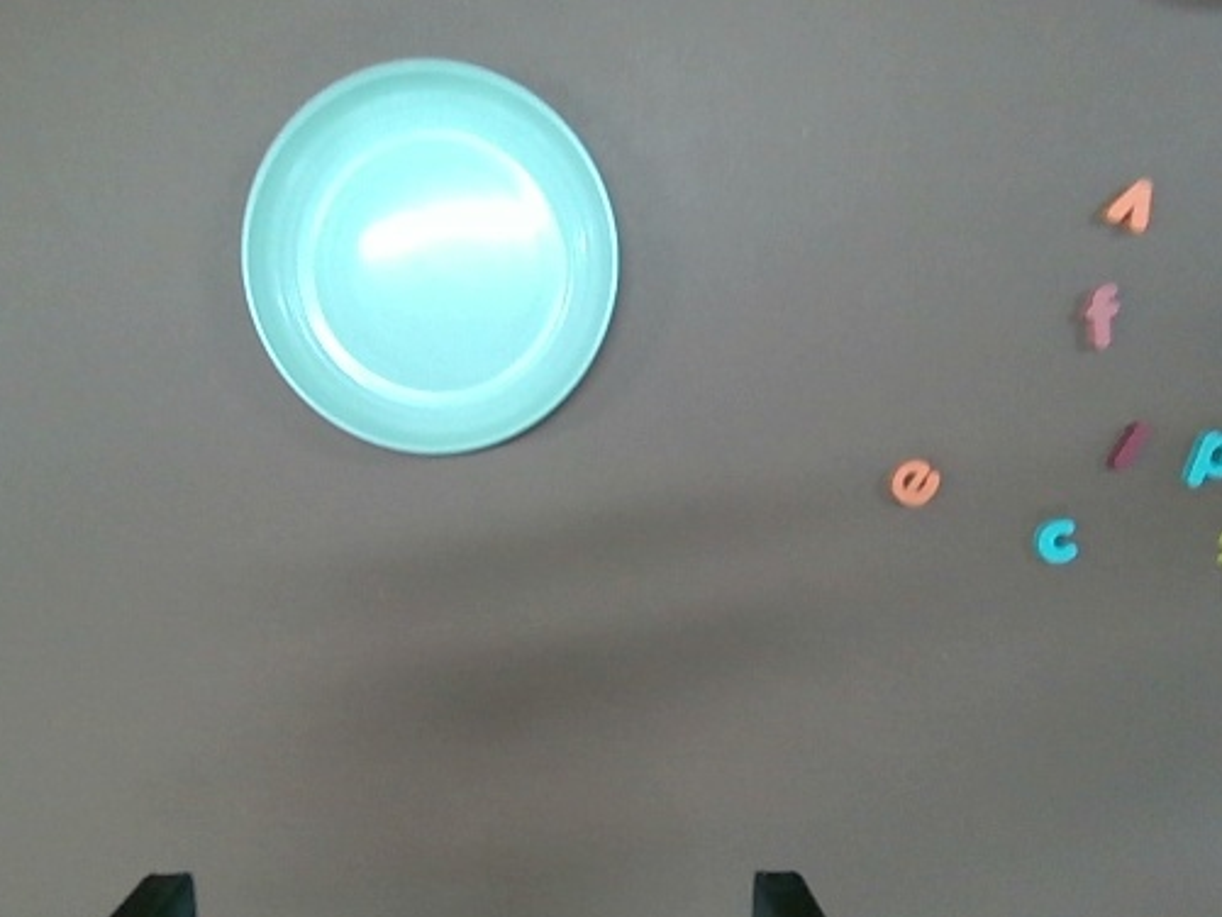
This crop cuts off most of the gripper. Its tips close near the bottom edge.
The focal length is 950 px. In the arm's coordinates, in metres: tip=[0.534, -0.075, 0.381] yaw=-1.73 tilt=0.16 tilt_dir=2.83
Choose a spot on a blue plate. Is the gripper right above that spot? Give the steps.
Blue plate: at (428, 230)
Where the gripper would land: (534, 478)
Gap right in the picture: about -0.055 m
Gap up in the picture: about 0.136 m
Picture right, in the arm's axes = (cos(yaw), sin(yaw)) = (cos(-1.73), sin(-1.73)) = (-0.159, -0.987)
Picture up, in the arm's axes = (-sin(yaw), cos(yaw)) = (0.987, -0.159)
Move = gap right * picture right + gap up * picture up = -0.055 * (-0.159, -0.987) + 0.136 * (0.987, -0.159) = (0.143, 0.033) m
Target = tip + move = (0.534, -0.075) + (0.143, 0.033) = (0.677, -0.042) m
Distance to move = sqrt(0.143^2 + 0.033^2) = 0.147 m
Lined up (within 0.02 m)? 0.147 >= 0.02, so no
